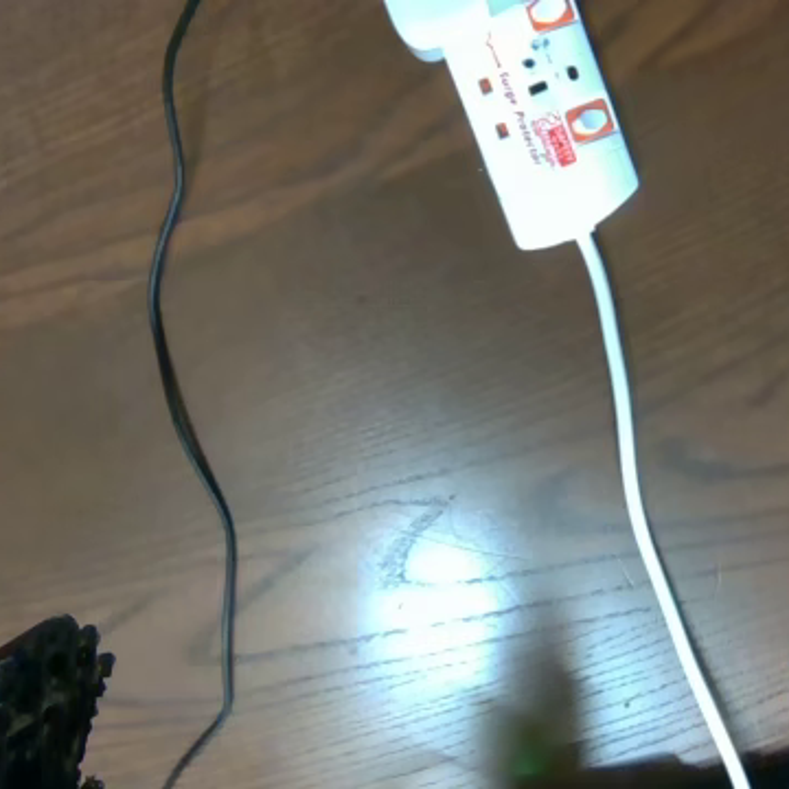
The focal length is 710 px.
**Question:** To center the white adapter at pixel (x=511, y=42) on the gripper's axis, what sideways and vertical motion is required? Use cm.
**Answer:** 4.0cm right, then 8.2cm up

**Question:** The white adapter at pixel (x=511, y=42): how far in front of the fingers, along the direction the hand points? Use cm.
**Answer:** 29.4cm

